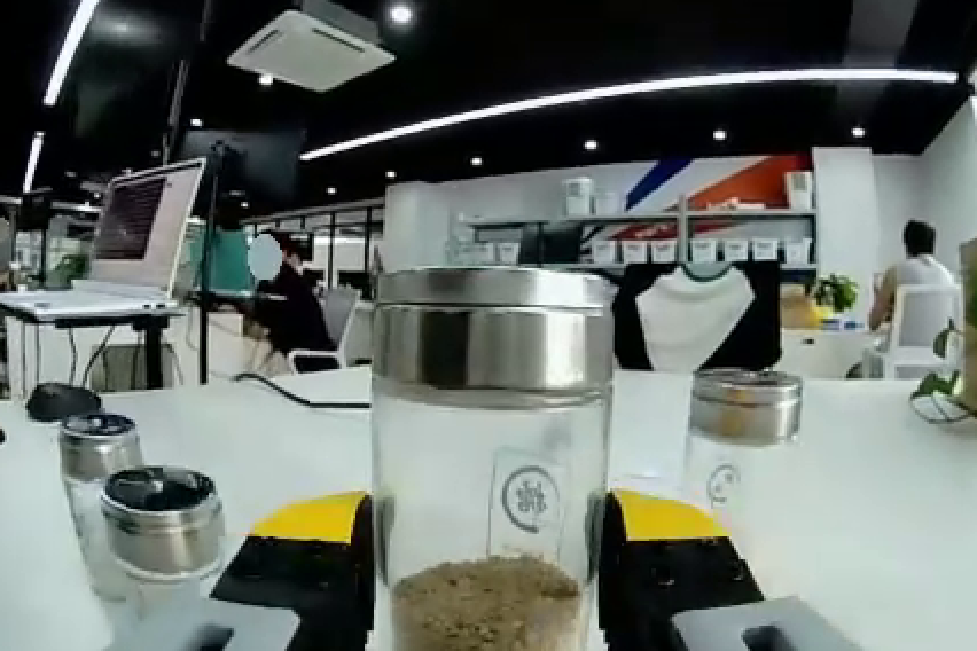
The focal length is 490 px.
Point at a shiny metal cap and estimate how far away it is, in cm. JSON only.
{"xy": [530, 331], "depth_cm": 8.3}
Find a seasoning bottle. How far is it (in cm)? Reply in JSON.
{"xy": [489, 361], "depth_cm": 8.3}
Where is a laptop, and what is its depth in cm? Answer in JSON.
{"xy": [150, 205], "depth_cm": 69.8}
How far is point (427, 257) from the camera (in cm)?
570.6
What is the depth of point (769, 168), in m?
4.421
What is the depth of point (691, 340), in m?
1.032
